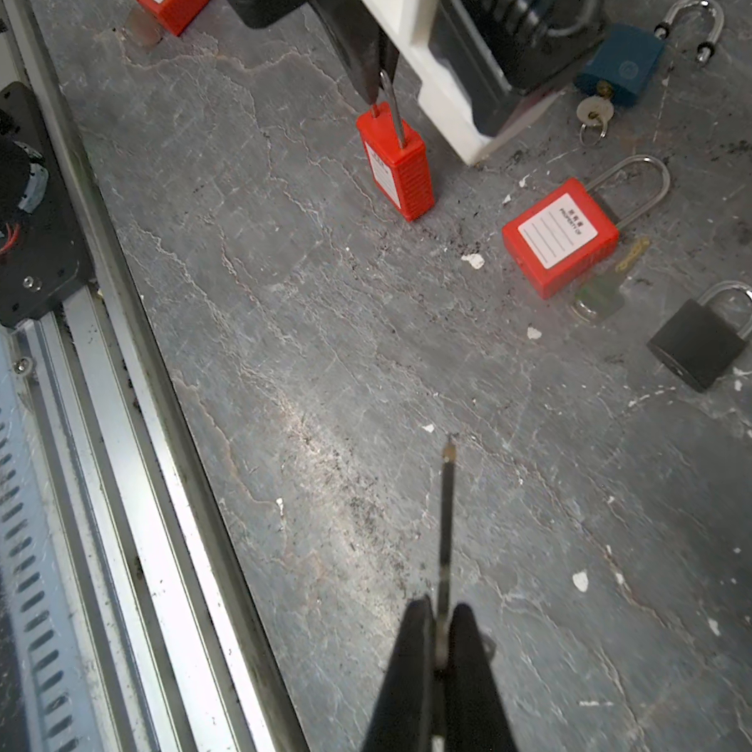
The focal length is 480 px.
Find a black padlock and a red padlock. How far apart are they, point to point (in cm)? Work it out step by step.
Black padlock: at (693, 343), depth ≈ 22.4 cm
Red padlock: at (565, 233), depth ≈ 24.0 cm
Offset across the image ≈ 7.6 cm
Depth offset = 24.0 - 22.4 = 1.6 cm
Distance = √(offset across the image² + depth offset²) = √(7.6² + 1.6²) = 7.8 cm
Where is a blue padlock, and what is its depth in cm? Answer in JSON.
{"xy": [618, 73], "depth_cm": 26.1}
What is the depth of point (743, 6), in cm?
26.8
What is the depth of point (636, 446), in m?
0.228
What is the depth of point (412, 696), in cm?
6.9
